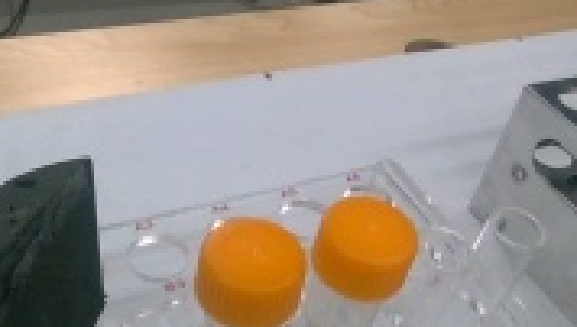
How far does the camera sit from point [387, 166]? I'd say 0.240 meters.
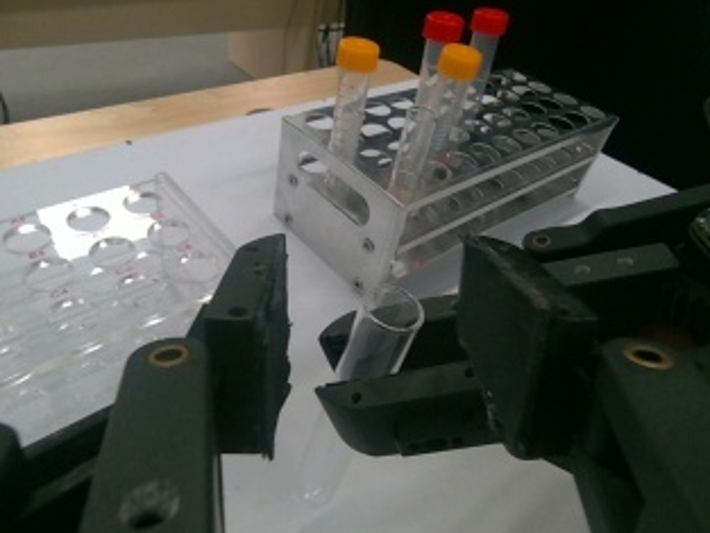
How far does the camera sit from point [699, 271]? I'd say 0.124 meters.
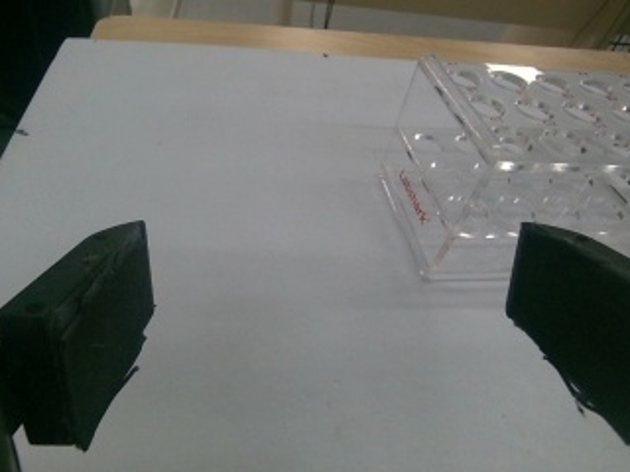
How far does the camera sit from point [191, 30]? I'd say 0.395 meters.
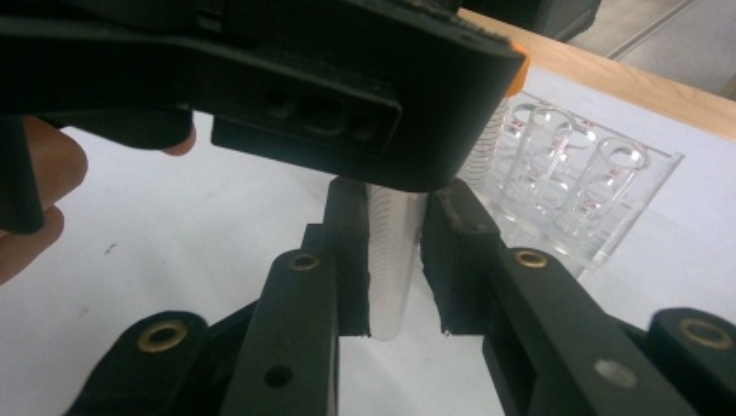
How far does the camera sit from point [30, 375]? I'd say 0.181 meters.
